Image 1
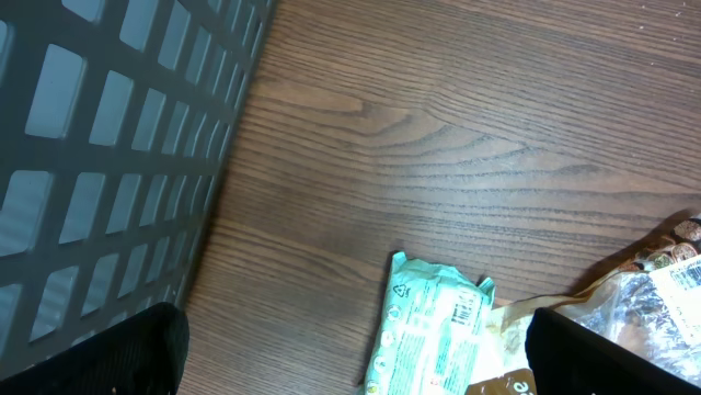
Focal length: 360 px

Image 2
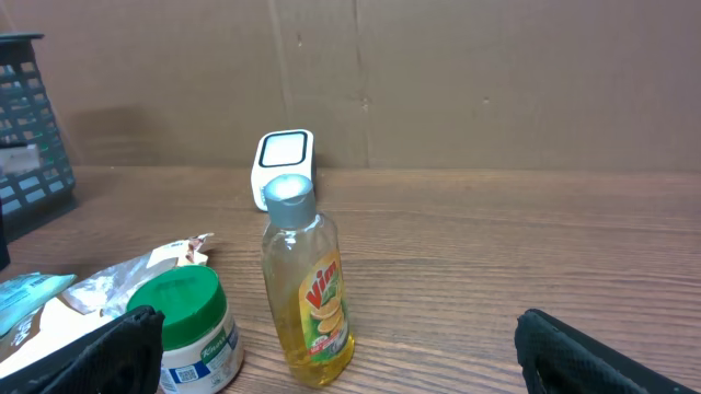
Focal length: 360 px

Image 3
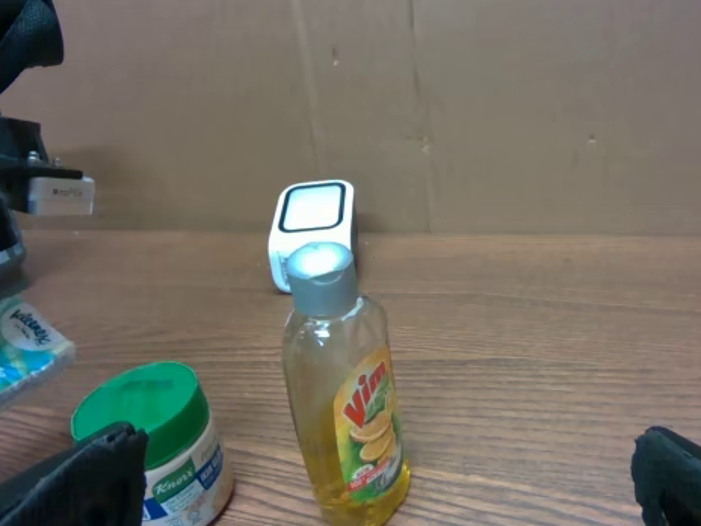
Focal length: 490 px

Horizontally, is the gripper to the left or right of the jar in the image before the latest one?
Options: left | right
right
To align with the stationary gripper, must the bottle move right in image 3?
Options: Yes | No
Yes
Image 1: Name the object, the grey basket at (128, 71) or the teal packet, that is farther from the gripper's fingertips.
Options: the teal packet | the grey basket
the teal packet
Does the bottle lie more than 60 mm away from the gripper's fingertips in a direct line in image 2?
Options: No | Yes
Yes
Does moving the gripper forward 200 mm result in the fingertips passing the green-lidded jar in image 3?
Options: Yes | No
Yes
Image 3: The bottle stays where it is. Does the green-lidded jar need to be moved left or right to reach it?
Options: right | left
right
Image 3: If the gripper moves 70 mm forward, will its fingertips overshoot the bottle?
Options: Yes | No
No
